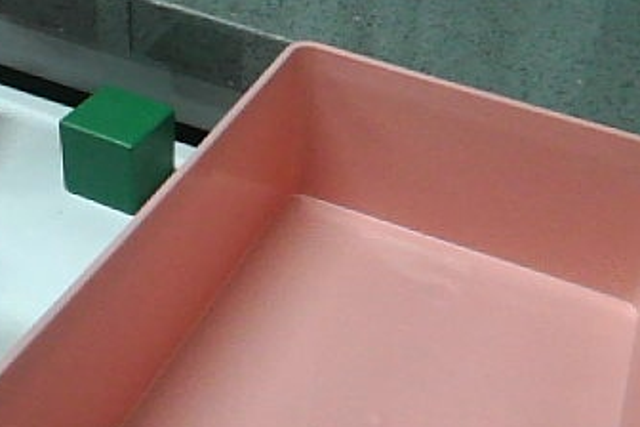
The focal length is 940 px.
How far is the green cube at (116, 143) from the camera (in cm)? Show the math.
Physical span: about 6.8 cm
Endpoints: (96, 201), (134, 94)
Span in the image = sqrt((134 - 96)^2 + (201 - 94)^2) = 114 px
Distance from the camera = focal length * physical span / span in the image = 940 * 6.8 / 114 = 56.1 cm
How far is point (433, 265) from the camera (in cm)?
54.2
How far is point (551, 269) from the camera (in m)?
0.543
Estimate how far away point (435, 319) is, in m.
0.508
